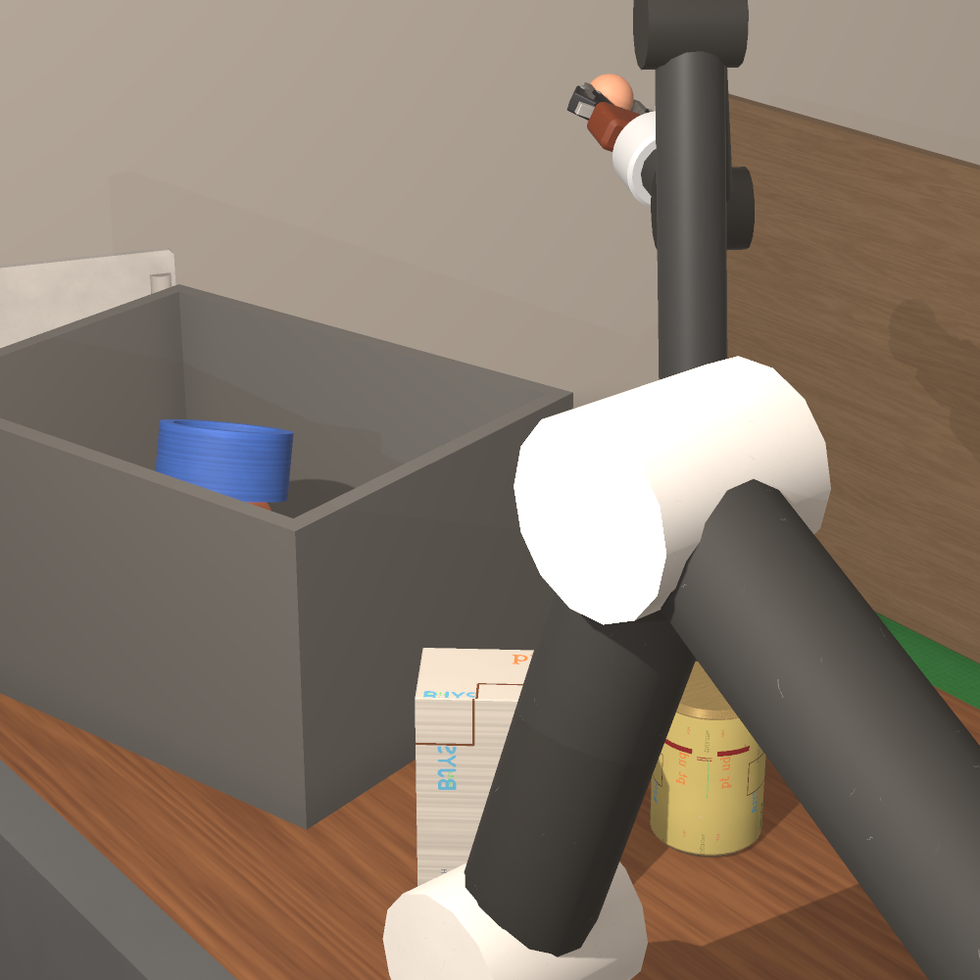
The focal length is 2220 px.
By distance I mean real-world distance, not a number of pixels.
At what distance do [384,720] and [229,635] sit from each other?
5.15 inches

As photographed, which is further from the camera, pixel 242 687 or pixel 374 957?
pixel 242 687

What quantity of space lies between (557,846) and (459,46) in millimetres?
3416

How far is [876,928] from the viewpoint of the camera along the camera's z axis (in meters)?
1.38

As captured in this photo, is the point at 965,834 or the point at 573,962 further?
the point at 573,962

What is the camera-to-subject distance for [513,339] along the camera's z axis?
4.60 metres

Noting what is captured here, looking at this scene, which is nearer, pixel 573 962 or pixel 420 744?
pixel 573 962

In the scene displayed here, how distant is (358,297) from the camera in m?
4.45

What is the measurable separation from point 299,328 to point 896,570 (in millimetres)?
2218

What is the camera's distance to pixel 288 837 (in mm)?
1472

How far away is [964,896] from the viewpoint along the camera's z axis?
32.76 inches

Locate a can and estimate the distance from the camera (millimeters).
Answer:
[708, 776], 1422 millimeters

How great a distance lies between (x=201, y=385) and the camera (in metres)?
1.83

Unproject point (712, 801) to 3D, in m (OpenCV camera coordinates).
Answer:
(0.144, 0.200, 1.429)

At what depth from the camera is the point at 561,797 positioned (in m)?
1.04

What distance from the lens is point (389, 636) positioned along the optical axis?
4.926 ft

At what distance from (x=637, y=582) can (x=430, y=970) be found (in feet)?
1.01

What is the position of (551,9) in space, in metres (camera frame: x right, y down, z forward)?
(0.120, -0.943, 4.351)
